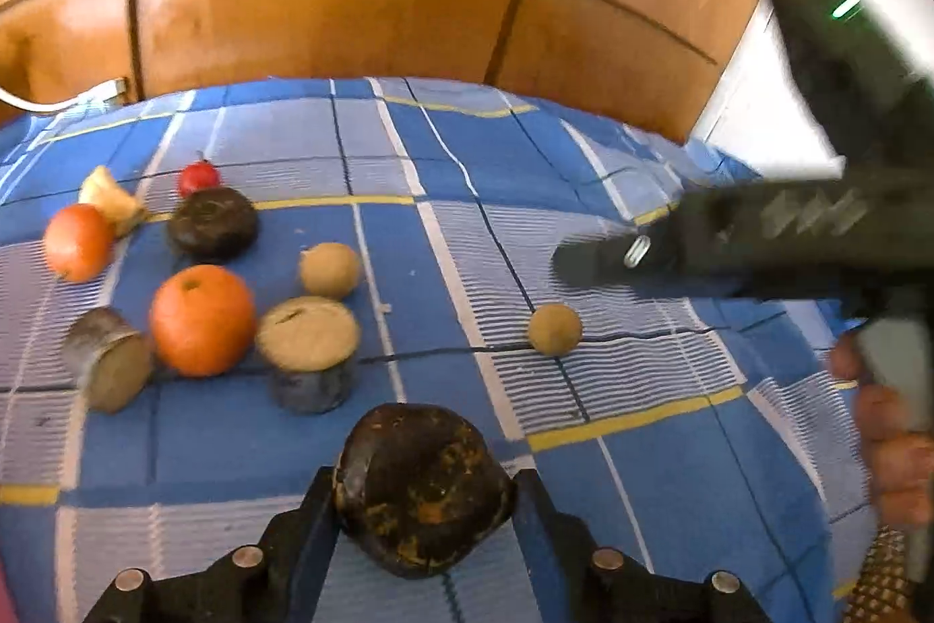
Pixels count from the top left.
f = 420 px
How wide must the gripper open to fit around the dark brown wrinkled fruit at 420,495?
45 mm.
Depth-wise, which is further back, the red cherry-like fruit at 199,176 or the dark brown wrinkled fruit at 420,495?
The red cherry-like fruit.
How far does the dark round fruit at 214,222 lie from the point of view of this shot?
163 mm.
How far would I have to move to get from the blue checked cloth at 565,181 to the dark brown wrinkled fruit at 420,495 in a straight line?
281 mm.
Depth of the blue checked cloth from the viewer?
288 mm.
